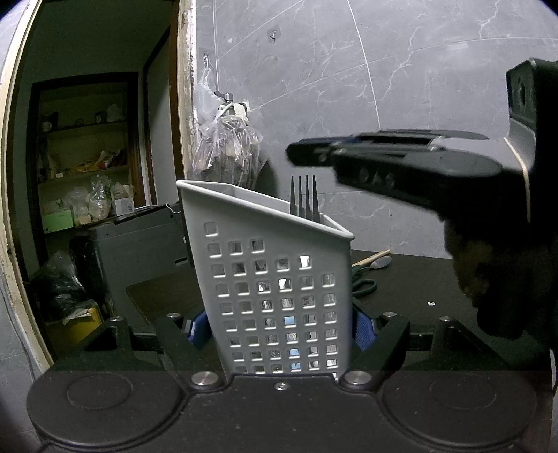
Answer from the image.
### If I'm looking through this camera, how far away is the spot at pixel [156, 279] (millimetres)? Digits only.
560

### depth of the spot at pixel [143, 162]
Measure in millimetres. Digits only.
1735

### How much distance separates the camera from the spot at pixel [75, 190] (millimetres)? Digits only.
1460

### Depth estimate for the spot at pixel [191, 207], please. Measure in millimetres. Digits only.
109

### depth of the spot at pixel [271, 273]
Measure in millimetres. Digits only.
116

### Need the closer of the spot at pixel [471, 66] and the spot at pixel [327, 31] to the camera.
spot at pixel [471, 66]

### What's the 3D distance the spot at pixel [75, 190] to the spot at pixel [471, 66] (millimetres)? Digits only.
2212

